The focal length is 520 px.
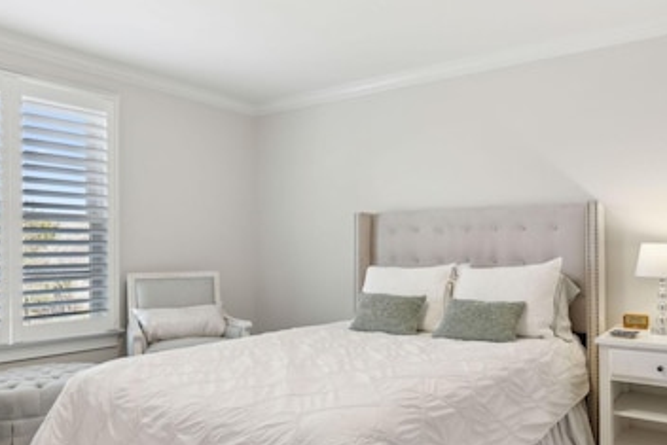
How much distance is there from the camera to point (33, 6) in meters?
3.29

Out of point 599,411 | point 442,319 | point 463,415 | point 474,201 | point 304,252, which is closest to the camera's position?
point 463,415

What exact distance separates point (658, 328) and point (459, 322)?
107 centimetres

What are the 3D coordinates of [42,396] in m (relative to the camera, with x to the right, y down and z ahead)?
(-1.48, 0.93, 3.04)

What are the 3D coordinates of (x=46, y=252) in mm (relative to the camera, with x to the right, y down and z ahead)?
(-1821, 216, 3848)

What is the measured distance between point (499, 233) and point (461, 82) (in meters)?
1.15

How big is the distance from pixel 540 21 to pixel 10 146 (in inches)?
132

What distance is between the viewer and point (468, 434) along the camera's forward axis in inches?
69.0

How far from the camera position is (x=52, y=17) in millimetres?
3430

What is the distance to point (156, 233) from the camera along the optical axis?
4412 millimetres

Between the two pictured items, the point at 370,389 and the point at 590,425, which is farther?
the point at 590,425

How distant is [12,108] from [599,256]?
372cm

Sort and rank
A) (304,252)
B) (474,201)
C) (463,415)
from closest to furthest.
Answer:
(463,415) < (474,201) < (304,252)

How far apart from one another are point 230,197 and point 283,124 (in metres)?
0.81

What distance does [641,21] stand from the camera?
9.20 feet

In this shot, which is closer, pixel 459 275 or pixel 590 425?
pixel 590 425

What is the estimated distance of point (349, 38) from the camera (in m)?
3.41

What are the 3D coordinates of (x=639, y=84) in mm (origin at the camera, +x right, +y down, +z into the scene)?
(1804, -820, 2850)

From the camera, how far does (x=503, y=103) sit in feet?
11.3

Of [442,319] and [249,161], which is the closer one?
[442,319]

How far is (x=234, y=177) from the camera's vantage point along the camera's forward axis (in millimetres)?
4937

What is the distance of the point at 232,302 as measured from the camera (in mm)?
4871

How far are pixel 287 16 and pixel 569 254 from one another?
2.15 m
